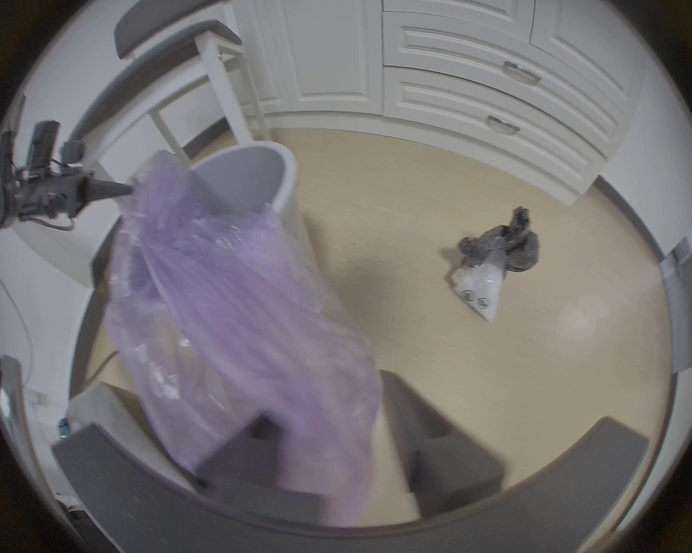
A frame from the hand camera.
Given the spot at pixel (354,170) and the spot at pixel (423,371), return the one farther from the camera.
spot at pixel (354,170)
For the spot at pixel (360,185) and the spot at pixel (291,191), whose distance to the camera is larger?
spot at pixel (360,185)
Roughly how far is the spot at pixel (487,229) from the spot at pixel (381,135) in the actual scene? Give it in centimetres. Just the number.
53.2
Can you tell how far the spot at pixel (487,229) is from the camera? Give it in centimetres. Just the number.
38.9
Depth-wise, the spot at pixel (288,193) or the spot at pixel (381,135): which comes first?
spot at pixel (288,193)
